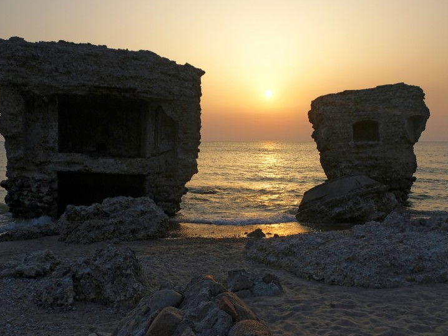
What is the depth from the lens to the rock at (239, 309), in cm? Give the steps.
Edge pixels: (226, 291), (257, 321)
Real size across the view ~ 29.8 cm
Size in the image = sqrt((257 - 226)**2 + (321 - 291)**2) = 43 px
Focal length ~ 430 px
Depth = focal length * real size / size in the image = 430 * 29.8 / 43 = 298.0 cm
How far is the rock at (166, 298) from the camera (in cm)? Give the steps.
Edge pixels: (150, 302), (183, 295)
Real size across the view ~ 26.7 cm
Size in the image = sqrt((183 - 150)**2 + (302 - 295)**2) = 34 px
Depth = focal length * real size / size in the image = 430 * 26.7 / 34 = 337.7 cm
